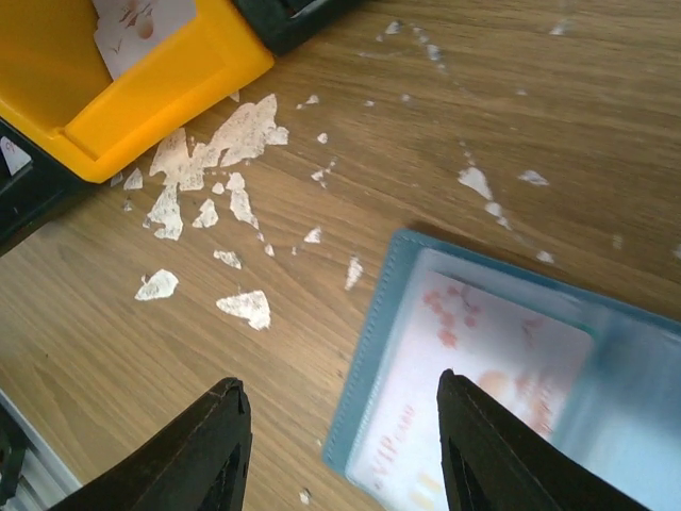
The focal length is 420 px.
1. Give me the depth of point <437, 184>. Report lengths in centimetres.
15.5 cm
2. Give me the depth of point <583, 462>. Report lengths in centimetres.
12.3 cm
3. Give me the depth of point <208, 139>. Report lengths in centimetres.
21.2 cm
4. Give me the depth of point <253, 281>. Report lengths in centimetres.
19.8 cm
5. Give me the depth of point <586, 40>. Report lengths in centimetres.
13.1 cm
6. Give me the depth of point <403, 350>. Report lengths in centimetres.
14.9 cm
